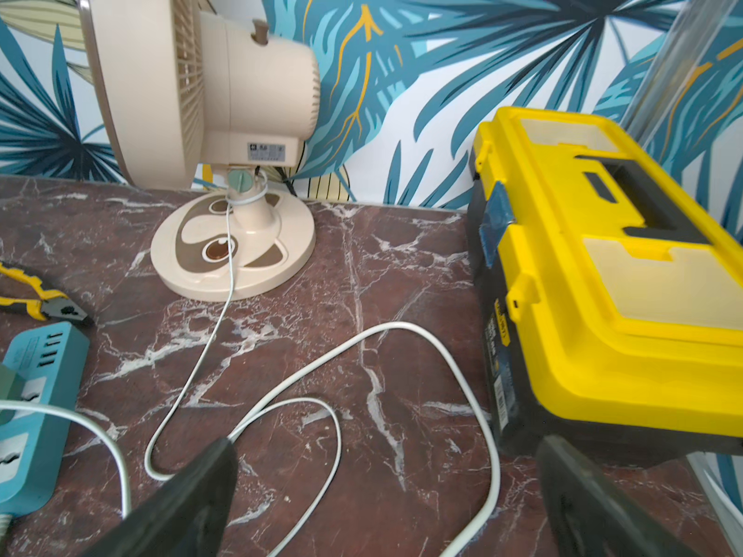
Query: In the gripper's own frame, what's the up/down move from the current aim to the beige desk fan at (199, 96) (centimetres)?
Result: Up by 9.5 cm
Query: Which direction and how far sideways to align the fingertips with the beige desk fan at (199, 96) (centimetres)?
Result: Left by 16.7 cm
Query: Tell me which is closer to the gripper: the light blue power strip at (41, 366) or the yellow toolbox at (623, 269).
Result: The yellow toolbox
Query: How far past the fingertips, in the pointing direction, is the beige desk fan at (199, 96) (centimetres)?
Result: 24.7 cm
